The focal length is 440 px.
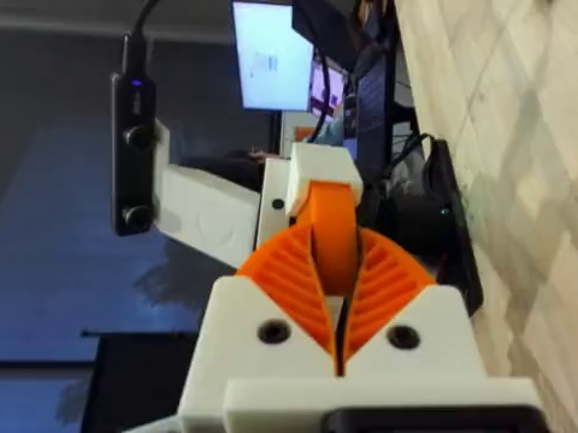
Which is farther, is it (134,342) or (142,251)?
(142,251)

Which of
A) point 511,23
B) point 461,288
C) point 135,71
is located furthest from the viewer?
point 461,288

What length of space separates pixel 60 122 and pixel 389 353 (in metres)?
2.56

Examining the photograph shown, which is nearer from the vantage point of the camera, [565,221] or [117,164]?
[565,221]

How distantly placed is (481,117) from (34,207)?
2.19 meters

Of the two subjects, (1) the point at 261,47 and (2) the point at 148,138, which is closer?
(2) the point at 148,138

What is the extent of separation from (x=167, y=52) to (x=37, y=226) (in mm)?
1180

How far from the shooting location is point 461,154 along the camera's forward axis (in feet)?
1.43

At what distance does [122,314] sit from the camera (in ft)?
6.49

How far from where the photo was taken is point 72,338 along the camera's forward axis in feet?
6.30

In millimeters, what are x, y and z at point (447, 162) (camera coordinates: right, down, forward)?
(170, -58, 459)

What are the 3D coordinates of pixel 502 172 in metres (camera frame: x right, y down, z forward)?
(0.177, -0.036, 0.350)

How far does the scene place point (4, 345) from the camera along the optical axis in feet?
6.17

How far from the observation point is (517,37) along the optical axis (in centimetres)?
33.1

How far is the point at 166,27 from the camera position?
2618mm

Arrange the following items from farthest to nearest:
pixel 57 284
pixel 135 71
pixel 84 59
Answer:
1. pixel 84 59
2. pixel 57 284
3. pixel 135 71

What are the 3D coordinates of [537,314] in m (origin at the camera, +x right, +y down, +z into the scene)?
(0.176, 0.070, 0.297)

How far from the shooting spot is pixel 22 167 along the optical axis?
2199mm

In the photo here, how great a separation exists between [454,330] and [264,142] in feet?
7.64

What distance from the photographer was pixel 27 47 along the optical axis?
2.48 meters

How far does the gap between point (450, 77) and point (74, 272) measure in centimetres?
195.6

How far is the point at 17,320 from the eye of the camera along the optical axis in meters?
1.92

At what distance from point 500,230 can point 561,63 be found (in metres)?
0.14
